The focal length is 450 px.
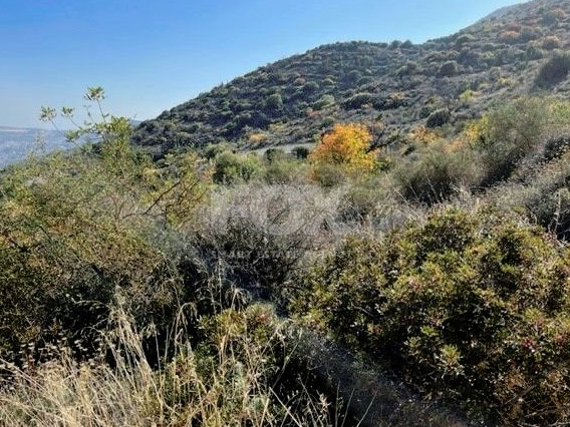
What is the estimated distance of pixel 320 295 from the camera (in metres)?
3.25

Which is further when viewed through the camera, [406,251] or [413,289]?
[406,251]

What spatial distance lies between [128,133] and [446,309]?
4.79 metres

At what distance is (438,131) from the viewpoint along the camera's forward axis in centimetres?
2788

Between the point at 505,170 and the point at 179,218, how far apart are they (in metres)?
8.42

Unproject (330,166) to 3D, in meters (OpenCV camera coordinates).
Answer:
(1.56, -1.59, 15.46)

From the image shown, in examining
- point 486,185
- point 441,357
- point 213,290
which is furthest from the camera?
point 486,185

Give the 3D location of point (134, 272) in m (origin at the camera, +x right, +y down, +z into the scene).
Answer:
(-1.55, 0.61, 4.67)

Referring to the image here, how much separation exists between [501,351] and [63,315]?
396 centimetres

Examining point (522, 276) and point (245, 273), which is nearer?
point (522, 276)

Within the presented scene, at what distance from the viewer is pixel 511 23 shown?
56634mm

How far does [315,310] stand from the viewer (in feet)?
10.2

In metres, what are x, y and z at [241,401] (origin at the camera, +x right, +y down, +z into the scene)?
(-0.25, 1.09, 2.61)

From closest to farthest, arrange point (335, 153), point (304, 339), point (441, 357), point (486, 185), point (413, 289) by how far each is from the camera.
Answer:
point (441, 357)
point (413, 289)
point (304, 339)
point (486, 185)
point (335, 153)

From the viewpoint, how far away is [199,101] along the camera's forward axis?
6364 centimetres

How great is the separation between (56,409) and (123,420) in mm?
389

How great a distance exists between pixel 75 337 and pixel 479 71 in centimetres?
4901

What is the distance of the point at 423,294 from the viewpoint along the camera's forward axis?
2.51 m

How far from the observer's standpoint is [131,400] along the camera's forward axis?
2611 mm

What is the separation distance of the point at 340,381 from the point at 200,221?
10.7ft

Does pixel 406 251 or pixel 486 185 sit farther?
pixel 486 185

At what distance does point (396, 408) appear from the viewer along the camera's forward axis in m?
2.40

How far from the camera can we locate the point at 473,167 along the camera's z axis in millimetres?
11070
